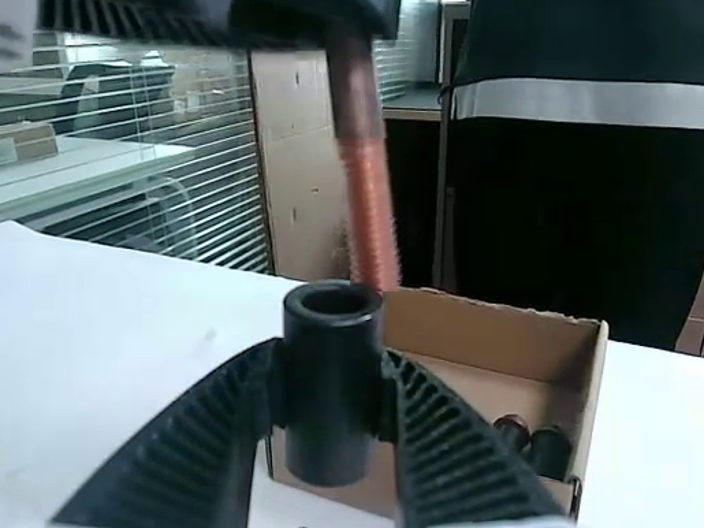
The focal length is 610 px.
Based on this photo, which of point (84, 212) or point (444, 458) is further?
point (84, 212)

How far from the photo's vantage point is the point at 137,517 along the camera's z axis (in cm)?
8.5

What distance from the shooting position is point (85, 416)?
383 millimetres

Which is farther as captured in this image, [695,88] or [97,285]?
[695,88]

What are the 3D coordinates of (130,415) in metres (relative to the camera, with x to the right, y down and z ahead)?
(-0.138, 0.094, 0.384)

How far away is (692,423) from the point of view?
0.37m

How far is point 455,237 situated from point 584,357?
0.65 metres

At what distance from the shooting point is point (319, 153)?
1.31 metres

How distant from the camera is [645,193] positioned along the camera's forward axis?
779 millimetres

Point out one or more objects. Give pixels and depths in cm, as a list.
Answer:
- black sleeve (335, 413): 13.2 cm

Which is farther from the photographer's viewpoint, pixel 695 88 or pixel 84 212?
pixel 84 212

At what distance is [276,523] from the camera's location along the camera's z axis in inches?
11.82

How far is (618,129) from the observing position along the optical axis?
28.72 inches

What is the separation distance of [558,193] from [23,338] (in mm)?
643

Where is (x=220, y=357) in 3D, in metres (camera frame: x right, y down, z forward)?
(-0.095, 0.068, 0.444)

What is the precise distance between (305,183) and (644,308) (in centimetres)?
69.4

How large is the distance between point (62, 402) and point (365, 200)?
340 millimetres

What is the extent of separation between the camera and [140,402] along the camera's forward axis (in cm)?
39.5
